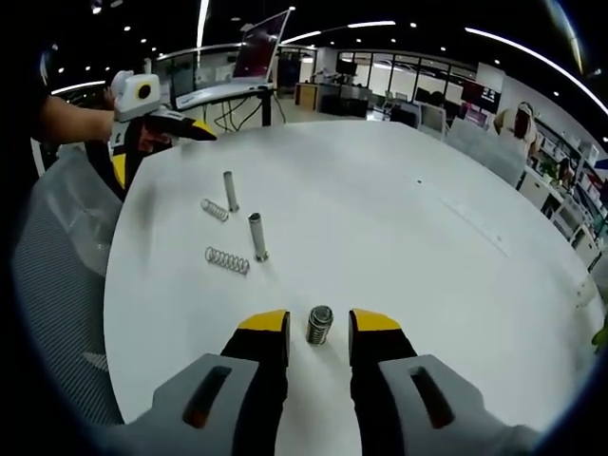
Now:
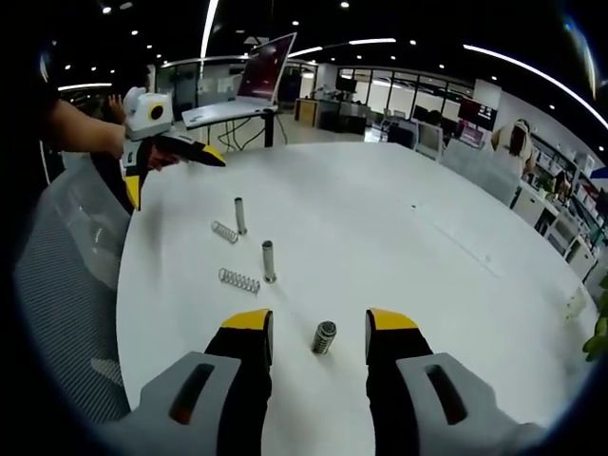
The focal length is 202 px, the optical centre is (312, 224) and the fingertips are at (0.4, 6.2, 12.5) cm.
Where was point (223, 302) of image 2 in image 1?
[212, 286]
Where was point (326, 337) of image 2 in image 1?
[321, 326]
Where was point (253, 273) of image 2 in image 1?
[243, 252]
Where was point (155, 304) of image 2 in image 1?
[143, 288]
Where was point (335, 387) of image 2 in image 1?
[337, 382]
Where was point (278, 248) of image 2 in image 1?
[271, 225]
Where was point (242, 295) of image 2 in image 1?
[230, 276]
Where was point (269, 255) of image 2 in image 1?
[257, 229]
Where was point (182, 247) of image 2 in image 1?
[172, 227]
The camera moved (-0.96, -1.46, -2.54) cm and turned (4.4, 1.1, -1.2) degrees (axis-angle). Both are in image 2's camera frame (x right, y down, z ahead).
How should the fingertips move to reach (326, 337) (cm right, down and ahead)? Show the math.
In image 1: (321, 326)
Lens distortion: too large to triangulate
Depth: about 14.2 cm
Right of the camera: about 1.1 cm
Down from the camera: about 9.0 cm
Offset = (right, down, depth) - fingertips = (1.1, 9.0, 14.2) - (0.4, 6.2, 12.5) = (0.7, 2.8, 1.7) cm
Would the fingertips close on that exact spot? no
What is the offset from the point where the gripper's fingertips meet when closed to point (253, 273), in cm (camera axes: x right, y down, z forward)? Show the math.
In image 1: (243, 252)
Lens distortion: small
Without the rotation = (243, 252) rotated by (-4.4, -1.1, 1.2) degrees = (237, 267)
Parallax in x = 237 - 253 = -16 px
Pixels from centre = 237 - 312 = -75 px
Depth = (focal length * move right - pixels from centre * move ahead) / parallax = (202 * (-0.96) - (-75) * (-2.54)) / (-16) = (-193.92 - 190.5) / (-16) = -384.42 / (-16) = 24.0 cm
Right of the camera: about -7.4 cm
Down from the camera: about 6.1 cm
Offset = (right, down, depth) - fingertips = (-7.4, 6.1, 24.0) - (0.4, 6.2, 12.5) = (-7.8, -0.1, 11.5) cm
Would the fingertips close on that exact spot? no
